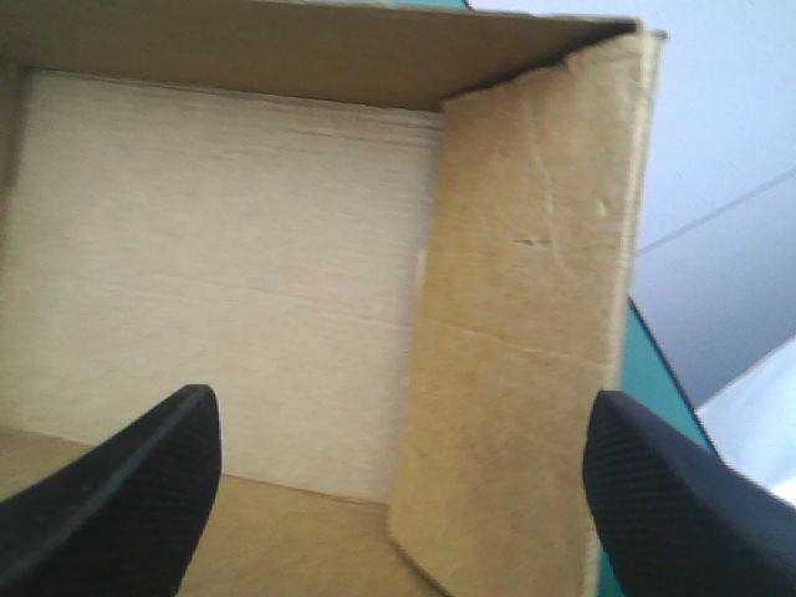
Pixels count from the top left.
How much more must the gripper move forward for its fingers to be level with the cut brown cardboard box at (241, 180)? 0.189 metres
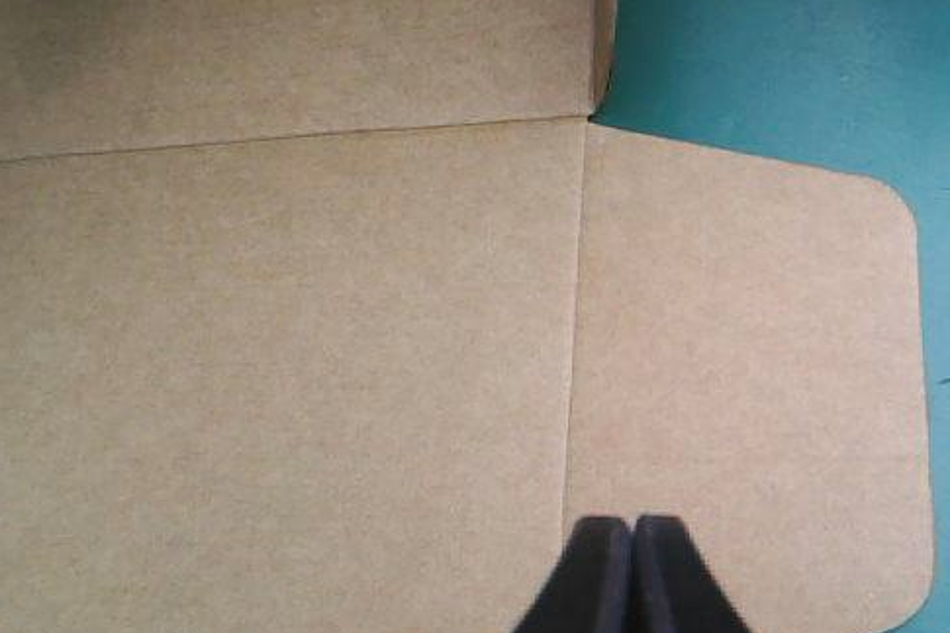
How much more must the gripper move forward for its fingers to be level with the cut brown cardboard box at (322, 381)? 0.167 metres
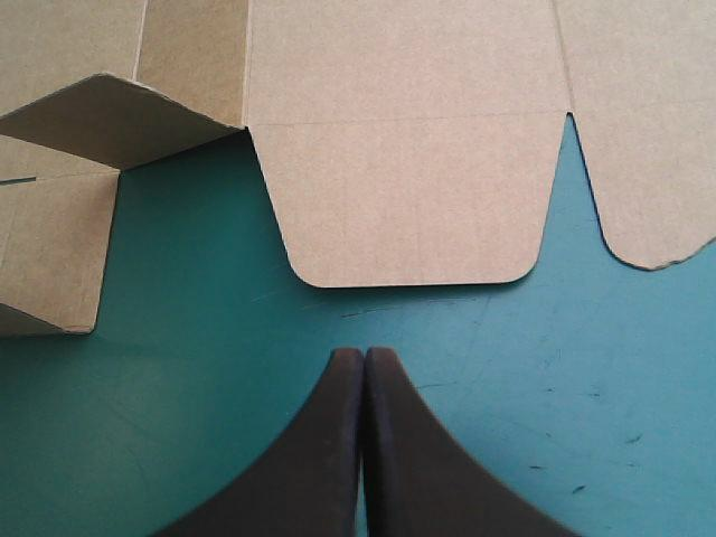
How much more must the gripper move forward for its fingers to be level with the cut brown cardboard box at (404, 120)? 0.228 metres
